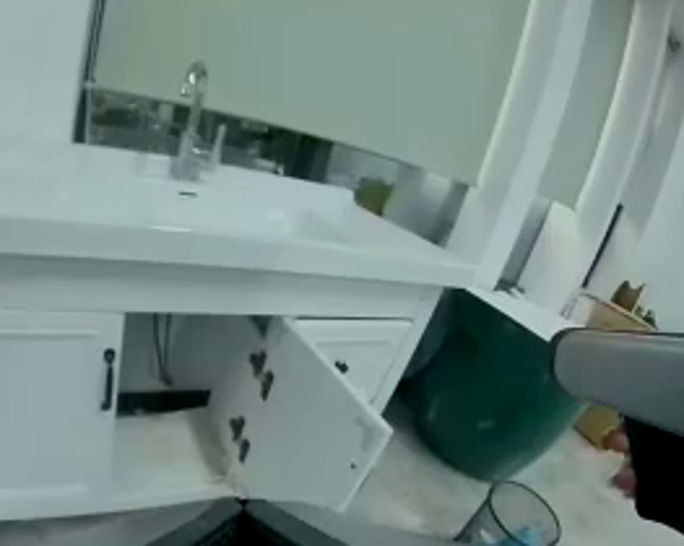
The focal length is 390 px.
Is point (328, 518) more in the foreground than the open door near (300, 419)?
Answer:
yes
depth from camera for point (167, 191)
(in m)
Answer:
0.801 metres
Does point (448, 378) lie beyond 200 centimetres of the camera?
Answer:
no
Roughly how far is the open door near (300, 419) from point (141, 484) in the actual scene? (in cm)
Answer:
41.5 centimetres
